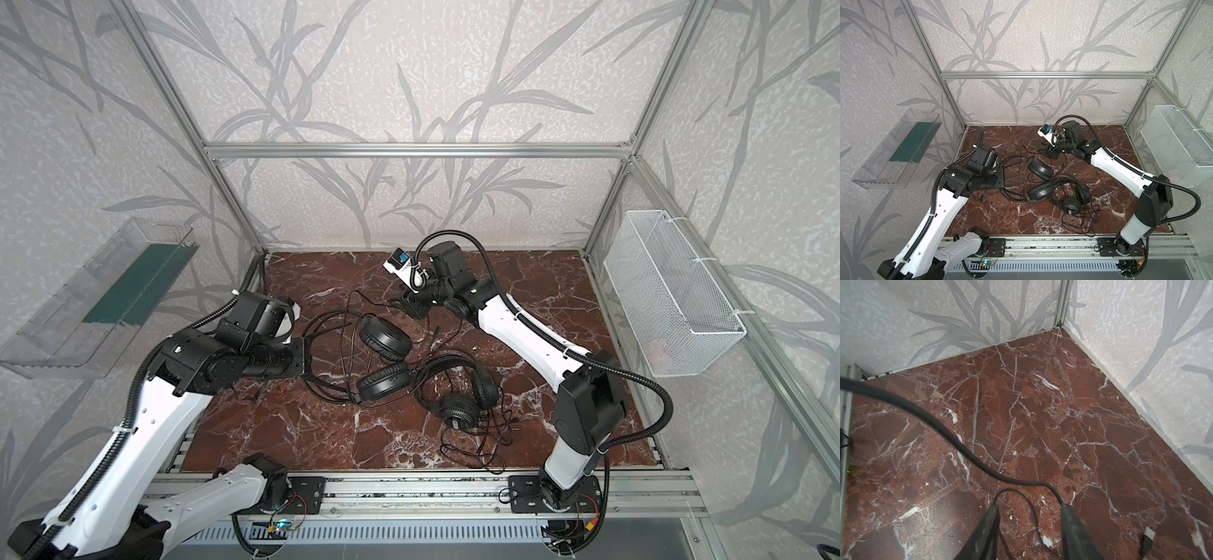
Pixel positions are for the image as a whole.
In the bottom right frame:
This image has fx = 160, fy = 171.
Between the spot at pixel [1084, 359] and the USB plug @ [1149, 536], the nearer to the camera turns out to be the USB plug @ [1149, 536].
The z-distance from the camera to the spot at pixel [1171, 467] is 369mm.
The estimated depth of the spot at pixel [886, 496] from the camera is 323mm.
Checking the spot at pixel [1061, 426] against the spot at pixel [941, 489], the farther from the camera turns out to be the spot at pixel [1061, 426].
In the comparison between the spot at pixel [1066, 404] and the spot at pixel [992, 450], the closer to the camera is the spot at pixel [992, 450].
